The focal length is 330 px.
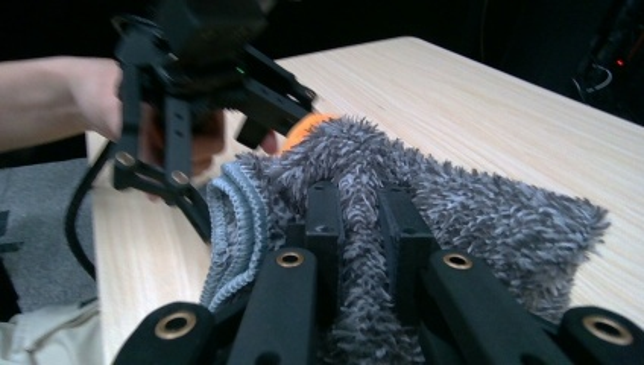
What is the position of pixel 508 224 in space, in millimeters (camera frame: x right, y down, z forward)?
(51, 12, 90)

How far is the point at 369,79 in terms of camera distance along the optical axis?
517 millimetres

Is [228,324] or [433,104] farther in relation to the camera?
[433,104]

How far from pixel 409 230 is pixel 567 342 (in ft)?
0.108

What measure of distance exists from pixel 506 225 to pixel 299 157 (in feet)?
0.210

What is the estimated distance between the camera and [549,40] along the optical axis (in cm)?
136.4

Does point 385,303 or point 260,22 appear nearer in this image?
point 385,303

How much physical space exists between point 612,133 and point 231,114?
0.472 meters

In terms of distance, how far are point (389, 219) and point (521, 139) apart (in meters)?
0.382

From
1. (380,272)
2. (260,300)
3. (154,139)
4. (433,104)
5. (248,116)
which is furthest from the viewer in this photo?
(433,104)

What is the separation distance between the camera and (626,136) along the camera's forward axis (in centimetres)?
39.5

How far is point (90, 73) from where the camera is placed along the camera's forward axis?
0.744 ft

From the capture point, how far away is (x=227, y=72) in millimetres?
184

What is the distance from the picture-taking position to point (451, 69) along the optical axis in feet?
1.823

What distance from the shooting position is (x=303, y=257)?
0.069 metres

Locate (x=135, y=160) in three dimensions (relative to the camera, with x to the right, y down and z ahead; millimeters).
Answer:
(-80, -9, 142)

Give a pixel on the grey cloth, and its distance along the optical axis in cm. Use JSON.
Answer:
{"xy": [451, 195], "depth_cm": 9.7}

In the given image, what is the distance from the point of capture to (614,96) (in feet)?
5.149
